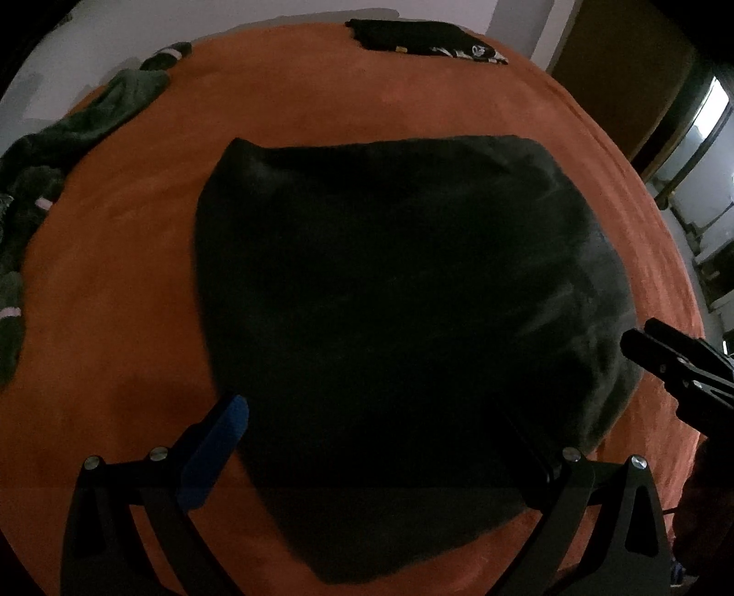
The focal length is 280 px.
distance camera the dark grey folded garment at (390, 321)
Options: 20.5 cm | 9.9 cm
20.5 cm
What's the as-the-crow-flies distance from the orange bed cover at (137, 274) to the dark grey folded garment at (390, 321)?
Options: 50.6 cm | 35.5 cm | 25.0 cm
25.0 cm
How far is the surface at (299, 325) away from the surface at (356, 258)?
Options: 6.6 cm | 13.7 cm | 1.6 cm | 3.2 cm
6.6 cm
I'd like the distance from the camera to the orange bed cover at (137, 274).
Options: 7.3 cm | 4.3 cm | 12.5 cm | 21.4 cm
21.4 cm
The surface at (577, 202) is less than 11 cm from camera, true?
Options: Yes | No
No
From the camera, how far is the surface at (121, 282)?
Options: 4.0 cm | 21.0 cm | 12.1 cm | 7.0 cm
21.0 cm
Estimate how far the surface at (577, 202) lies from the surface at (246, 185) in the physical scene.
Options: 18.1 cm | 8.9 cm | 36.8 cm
36.8 cm
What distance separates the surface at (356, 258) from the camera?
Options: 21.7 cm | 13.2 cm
21.7 cm
